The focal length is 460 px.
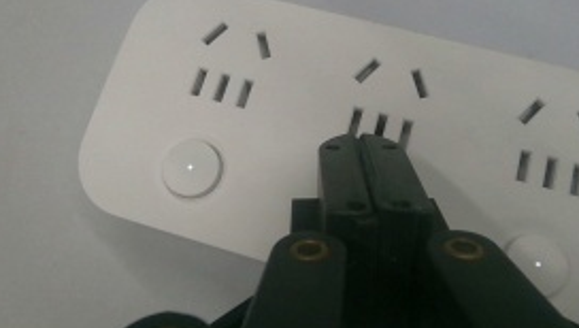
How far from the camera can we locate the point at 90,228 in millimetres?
146

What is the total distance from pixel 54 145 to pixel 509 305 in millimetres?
144

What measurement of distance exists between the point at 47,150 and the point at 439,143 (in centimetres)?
12.3

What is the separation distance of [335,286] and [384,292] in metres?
0.017

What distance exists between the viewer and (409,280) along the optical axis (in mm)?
76

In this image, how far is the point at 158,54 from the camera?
122 millimetres

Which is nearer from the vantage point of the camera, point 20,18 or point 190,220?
point 190,220

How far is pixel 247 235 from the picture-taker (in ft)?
0.361

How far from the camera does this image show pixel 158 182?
4.52 inches

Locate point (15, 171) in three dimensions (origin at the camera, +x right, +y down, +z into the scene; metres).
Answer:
(-0.089, 0.002, 0.153)

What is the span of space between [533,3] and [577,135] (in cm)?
6.4

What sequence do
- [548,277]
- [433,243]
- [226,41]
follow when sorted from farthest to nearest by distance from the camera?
[226,41], [548,277], [433,243]

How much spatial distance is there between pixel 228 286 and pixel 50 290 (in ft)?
0.179

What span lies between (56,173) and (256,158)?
3.02 inches

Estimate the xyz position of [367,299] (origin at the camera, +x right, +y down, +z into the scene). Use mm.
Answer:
(13, 22, 76)

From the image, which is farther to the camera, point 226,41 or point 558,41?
point 558,41

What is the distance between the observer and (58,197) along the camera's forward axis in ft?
0.491

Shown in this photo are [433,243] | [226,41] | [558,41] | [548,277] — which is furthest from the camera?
[558,41]

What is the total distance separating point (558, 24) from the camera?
0.484 ft

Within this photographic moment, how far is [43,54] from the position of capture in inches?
6.35

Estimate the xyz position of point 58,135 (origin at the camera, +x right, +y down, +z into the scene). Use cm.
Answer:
(-7.6, -1.0, 15.4)

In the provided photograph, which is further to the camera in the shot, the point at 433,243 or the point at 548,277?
the point at 548,277

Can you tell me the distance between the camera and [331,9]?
0.156m
